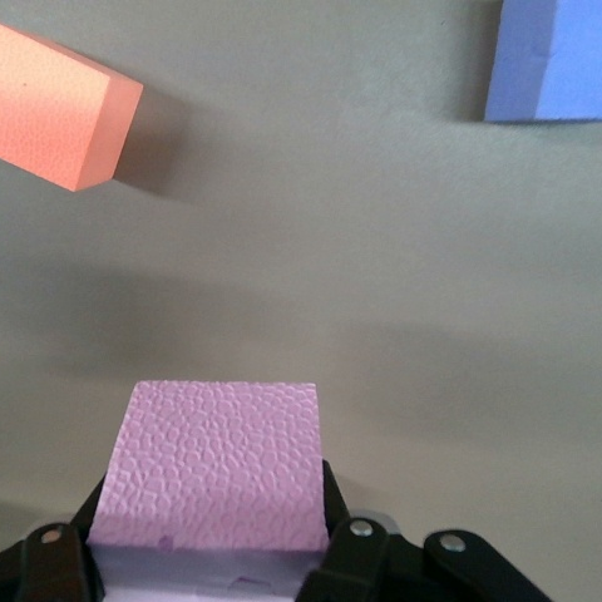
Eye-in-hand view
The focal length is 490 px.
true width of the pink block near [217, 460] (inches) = 2.2
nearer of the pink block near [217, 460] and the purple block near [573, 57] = pink block
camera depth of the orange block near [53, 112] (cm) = 23.1
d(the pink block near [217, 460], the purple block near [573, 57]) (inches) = 8.8
